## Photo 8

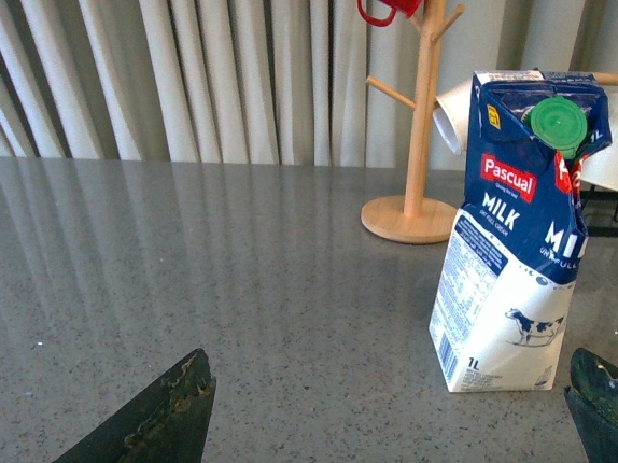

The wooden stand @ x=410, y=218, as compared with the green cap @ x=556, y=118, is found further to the left in the image.
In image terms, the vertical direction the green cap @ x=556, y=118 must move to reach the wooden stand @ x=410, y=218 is down.
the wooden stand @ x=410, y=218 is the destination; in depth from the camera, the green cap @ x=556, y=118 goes farther
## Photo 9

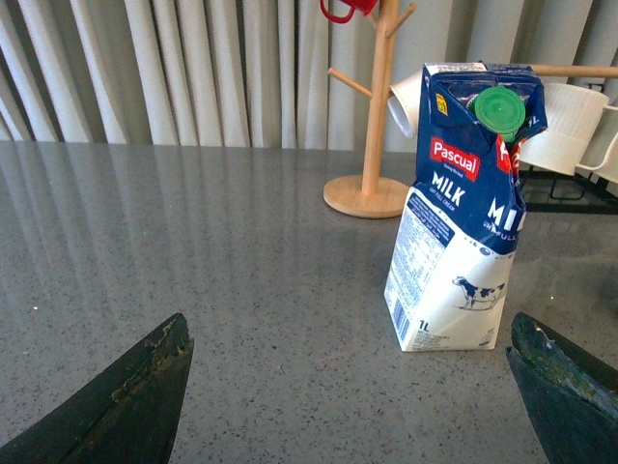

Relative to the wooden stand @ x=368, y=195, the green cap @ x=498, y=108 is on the right in the image.
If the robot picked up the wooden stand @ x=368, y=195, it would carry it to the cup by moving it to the right in the frame.
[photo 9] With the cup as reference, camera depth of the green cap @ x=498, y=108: closer.
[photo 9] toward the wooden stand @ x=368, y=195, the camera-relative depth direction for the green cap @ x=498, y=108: farther
